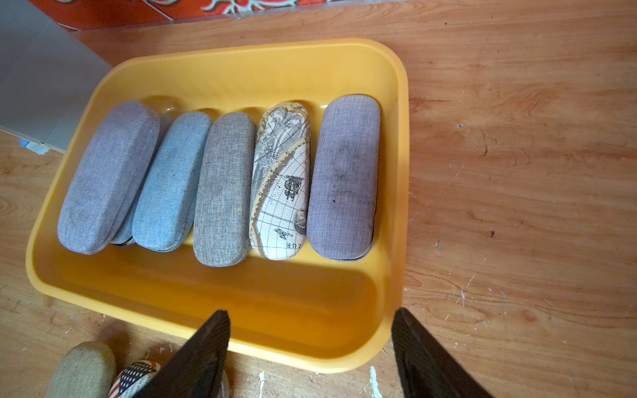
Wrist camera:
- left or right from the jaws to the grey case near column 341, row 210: right
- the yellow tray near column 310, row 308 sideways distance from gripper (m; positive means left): +0.003
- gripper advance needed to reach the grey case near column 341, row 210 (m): 0.109
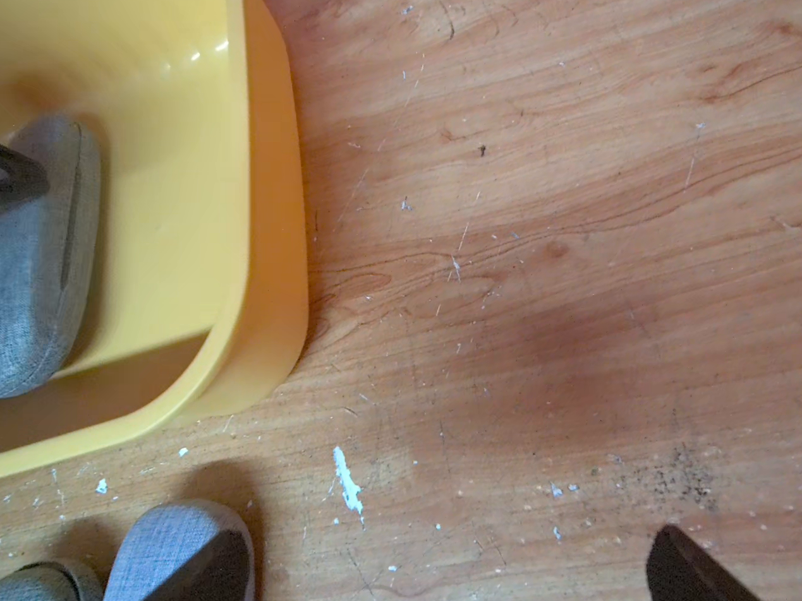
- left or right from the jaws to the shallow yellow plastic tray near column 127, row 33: left
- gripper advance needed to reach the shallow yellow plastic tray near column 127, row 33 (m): 0.237
